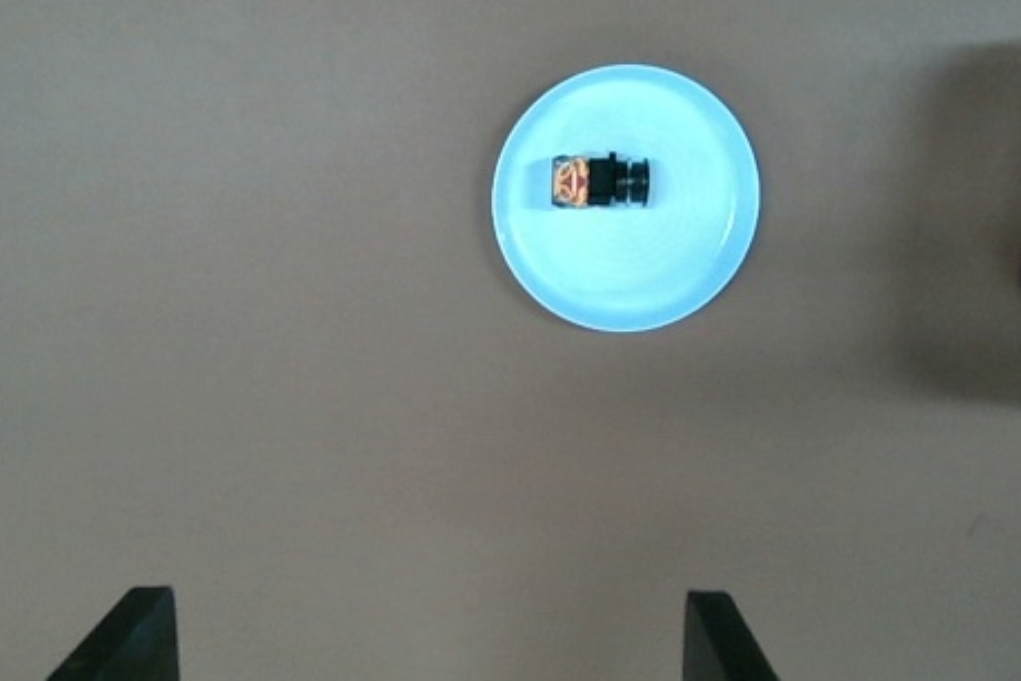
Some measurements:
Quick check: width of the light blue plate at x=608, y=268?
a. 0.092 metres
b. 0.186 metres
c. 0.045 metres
b
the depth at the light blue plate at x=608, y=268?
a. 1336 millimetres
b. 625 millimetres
b
